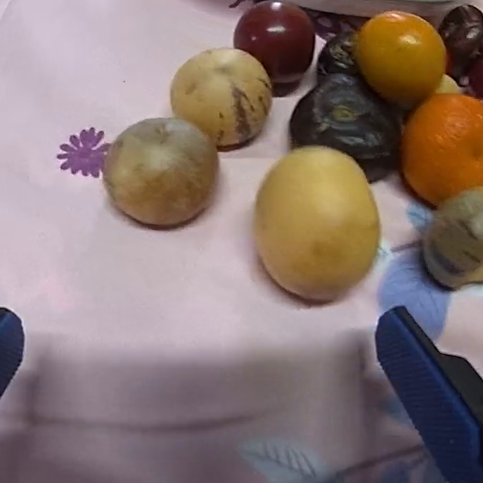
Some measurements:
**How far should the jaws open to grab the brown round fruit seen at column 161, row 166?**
3.9 cm

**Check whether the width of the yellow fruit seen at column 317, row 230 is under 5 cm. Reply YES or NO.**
YES

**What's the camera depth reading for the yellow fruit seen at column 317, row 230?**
11.5 cm

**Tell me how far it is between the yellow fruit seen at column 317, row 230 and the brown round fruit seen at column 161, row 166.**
5.5 cm

